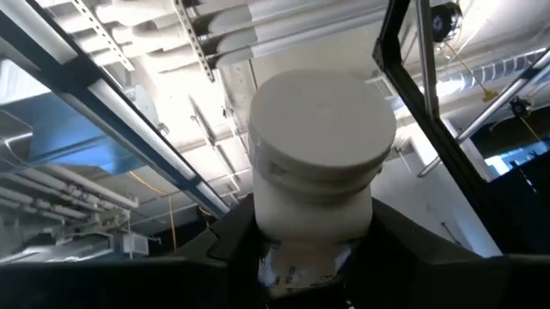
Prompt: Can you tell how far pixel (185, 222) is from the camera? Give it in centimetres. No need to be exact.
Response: 497

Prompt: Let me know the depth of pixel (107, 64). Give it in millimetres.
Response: 1695

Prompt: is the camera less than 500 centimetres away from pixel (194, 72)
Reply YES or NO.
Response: YES

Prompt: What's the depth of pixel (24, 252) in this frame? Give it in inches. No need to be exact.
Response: 128

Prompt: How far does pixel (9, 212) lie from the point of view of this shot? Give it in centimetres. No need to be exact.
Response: 301

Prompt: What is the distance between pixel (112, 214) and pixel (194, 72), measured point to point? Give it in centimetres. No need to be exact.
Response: 291

